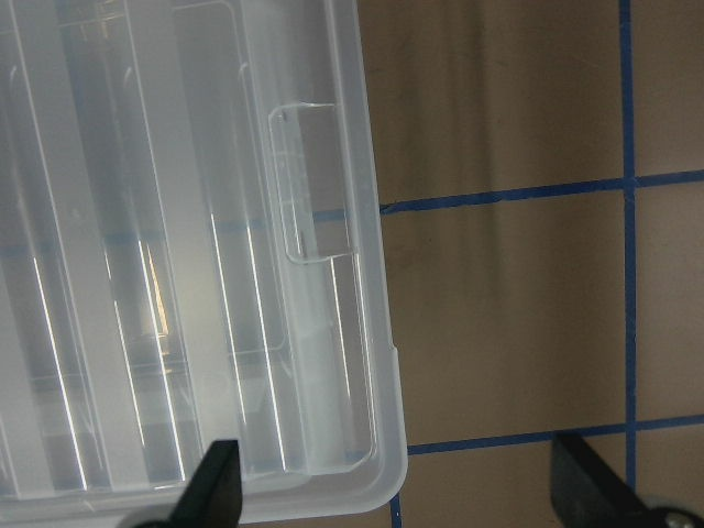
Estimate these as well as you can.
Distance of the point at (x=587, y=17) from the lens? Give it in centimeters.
43.9 centimeters.
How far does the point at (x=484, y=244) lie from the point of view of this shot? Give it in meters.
0.474 meters.
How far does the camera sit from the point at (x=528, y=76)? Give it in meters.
0.447 meters.
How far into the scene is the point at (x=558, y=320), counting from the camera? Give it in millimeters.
487 millimeters.
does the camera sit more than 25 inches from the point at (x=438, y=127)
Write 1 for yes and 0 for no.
0
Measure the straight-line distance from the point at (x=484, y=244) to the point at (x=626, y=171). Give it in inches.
5.6 inches.
